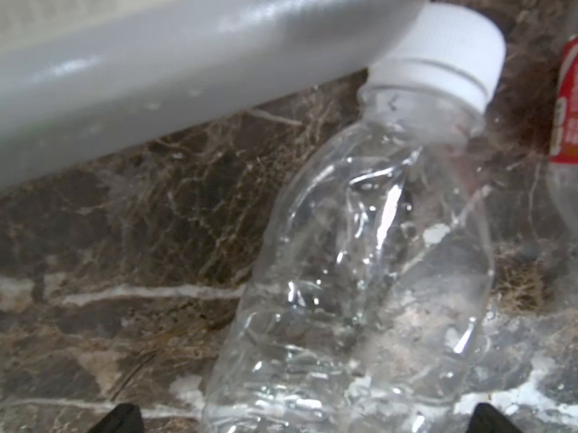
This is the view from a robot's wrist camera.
### I need to know: is the spot at pixel (490, 197) over 8 inches from the camera?
no

### I need to know: is the spot at pixel (532, 160) over 2 inches from the camera?
yes

### I need to know: is the spot at pixel (203, 351) over 3 inches from the camera?
yes

